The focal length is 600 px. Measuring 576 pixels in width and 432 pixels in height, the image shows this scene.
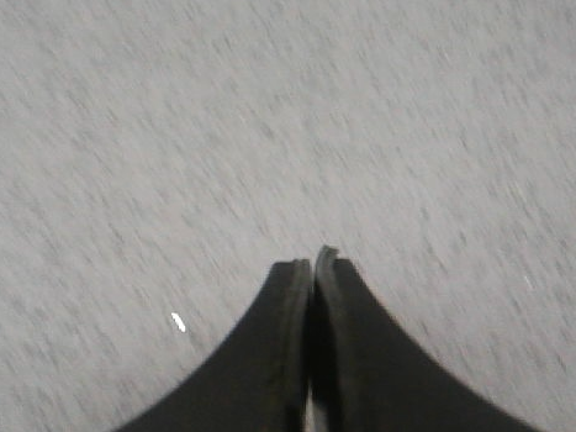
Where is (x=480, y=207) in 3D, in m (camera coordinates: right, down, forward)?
(0.089, -0.004, 0.279)

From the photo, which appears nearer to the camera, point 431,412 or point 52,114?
point 431,412

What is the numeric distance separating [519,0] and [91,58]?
240 mm

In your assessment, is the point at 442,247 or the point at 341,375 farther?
the point at 442,247

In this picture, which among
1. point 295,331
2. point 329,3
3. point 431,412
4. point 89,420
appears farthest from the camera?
point 329,3

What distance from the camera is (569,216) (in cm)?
27.5

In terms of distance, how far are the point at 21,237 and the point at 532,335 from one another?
0.23 m

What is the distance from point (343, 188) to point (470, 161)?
64mm

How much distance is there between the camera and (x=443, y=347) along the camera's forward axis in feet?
0.84

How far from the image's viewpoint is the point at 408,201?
0.28 metres

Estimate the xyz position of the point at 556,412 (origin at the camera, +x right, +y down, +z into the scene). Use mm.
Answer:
(105, 76, 243)

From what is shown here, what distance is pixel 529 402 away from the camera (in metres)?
0.24

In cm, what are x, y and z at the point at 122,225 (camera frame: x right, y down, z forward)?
(-7.6, 0.4, 28.5)

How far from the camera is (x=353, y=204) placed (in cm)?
28.4

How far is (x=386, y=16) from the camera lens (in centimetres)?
33.0

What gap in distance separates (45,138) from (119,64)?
2.17 inches

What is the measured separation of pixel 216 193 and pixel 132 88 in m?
0.08

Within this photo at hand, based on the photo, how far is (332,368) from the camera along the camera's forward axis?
0.294 feet

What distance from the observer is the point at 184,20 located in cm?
33.5

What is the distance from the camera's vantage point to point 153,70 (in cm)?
32.1

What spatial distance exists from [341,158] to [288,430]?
0.23 m

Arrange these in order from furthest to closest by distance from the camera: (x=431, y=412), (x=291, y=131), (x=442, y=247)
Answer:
1. (x=291, y=131)
2. (x=442, y=247)
3. (x=431, y=412)
